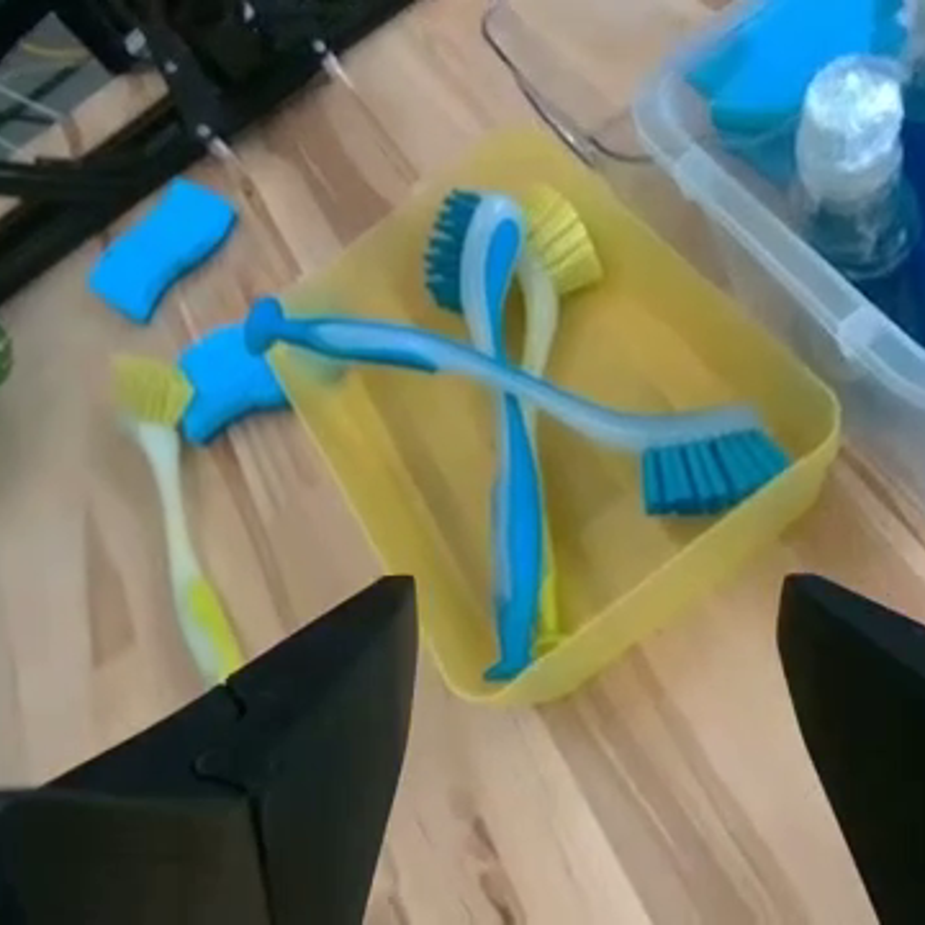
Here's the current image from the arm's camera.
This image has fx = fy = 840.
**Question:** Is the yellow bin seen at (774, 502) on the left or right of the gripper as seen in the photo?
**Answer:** right

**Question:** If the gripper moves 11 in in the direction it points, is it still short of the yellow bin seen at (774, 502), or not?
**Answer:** no

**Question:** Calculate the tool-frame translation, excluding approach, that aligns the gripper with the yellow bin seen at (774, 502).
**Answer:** right 3.3 in; down 3.0 in

